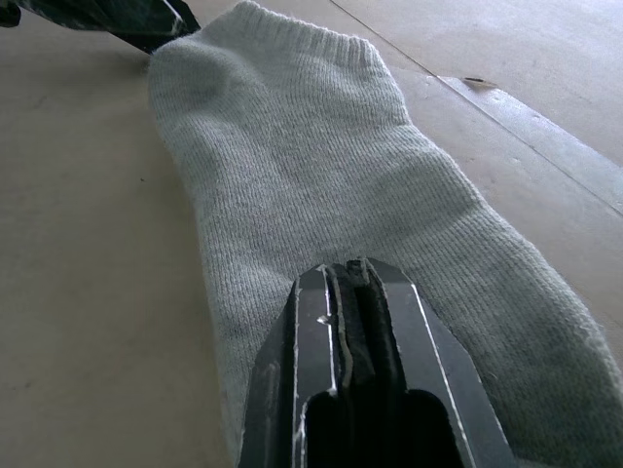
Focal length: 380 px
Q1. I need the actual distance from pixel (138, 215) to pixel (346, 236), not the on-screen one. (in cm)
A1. 7.0

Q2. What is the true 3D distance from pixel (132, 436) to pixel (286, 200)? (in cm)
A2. 7.1

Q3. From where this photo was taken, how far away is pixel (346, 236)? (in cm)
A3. 10.8

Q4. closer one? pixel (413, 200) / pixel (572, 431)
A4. pixel (572, 431)

